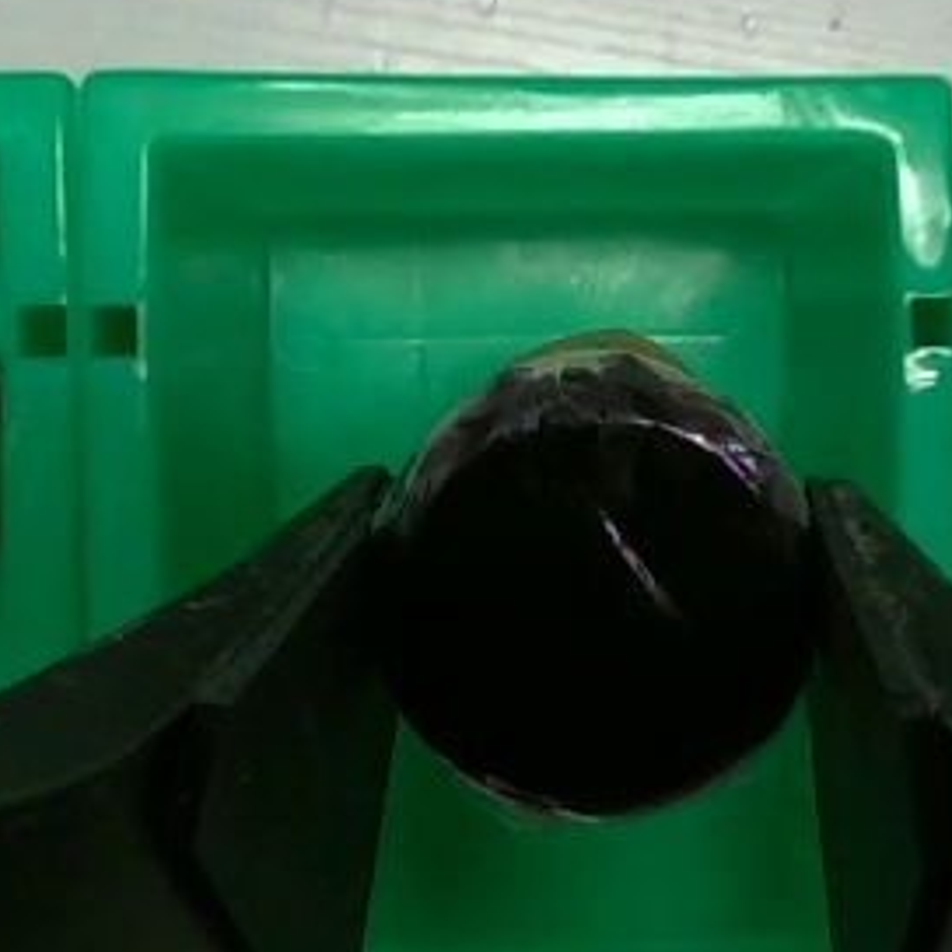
The breadth of the dark round bottle is about 40 mm.
